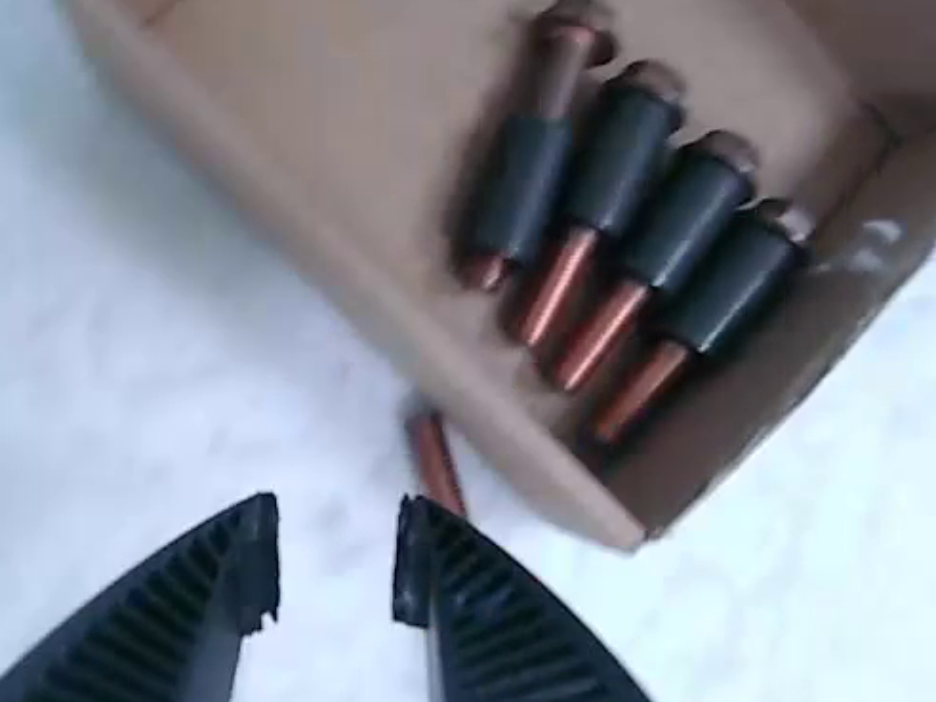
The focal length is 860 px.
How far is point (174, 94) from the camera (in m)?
0.168
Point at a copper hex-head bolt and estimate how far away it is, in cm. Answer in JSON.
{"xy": [576, 41], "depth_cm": 20.3}
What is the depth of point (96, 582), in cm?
18.8
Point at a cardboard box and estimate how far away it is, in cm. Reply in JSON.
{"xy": [330, 69], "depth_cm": 20.7}
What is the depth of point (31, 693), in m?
0.089
